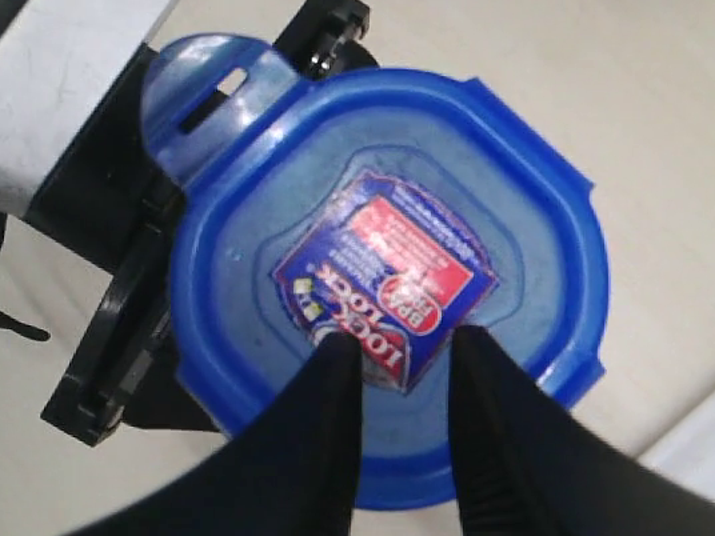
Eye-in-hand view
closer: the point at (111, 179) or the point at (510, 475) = the point at (510, 475)
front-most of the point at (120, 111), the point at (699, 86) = the point at (120, 111)
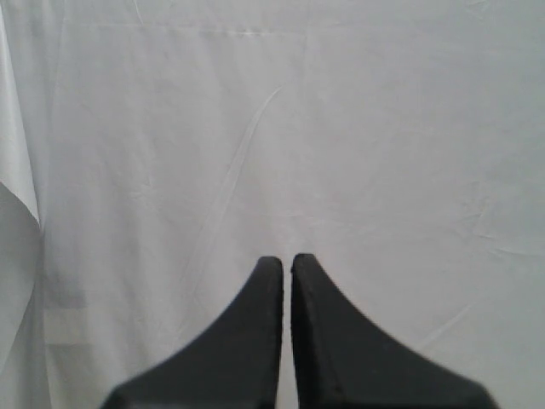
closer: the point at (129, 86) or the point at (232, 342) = the point at (232, 342)
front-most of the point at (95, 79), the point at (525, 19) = the point at (525, 19)
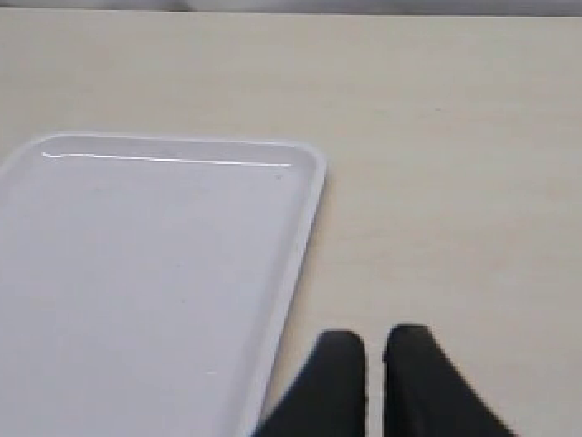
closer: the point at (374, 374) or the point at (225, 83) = the point at (374, 374)
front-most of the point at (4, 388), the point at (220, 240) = the point at (4, 388)
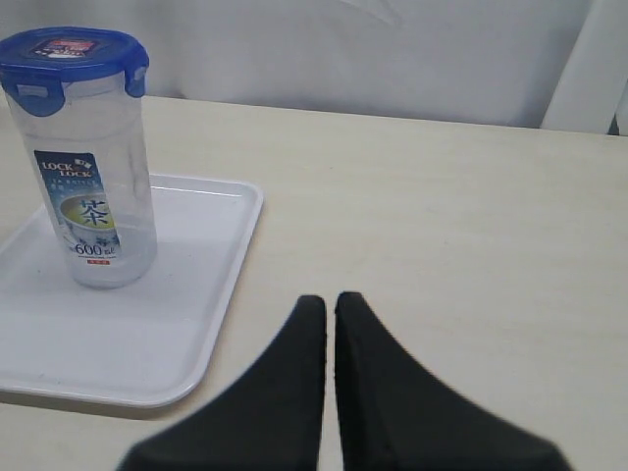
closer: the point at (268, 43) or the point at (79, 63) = the point at (79, 63)
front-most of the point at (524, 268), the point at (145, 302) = the point at (145, 302)
